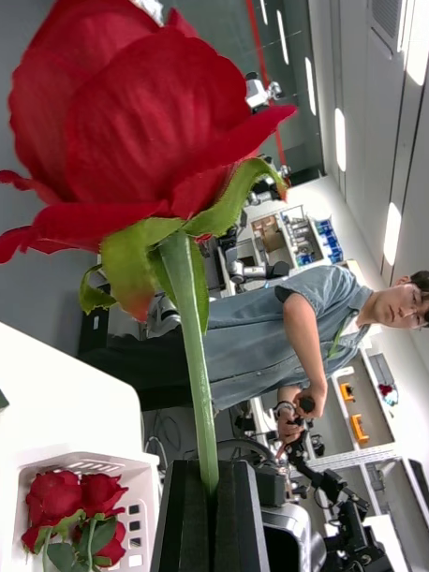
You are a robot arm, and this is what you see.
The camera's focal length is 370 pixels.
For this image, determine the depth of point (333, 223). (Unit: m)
Approximately 6.63 meters.
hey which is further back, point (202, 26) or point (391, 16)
Point (202, 26).
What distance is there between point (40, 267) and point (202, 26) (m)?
Approximately 4.66 meters.
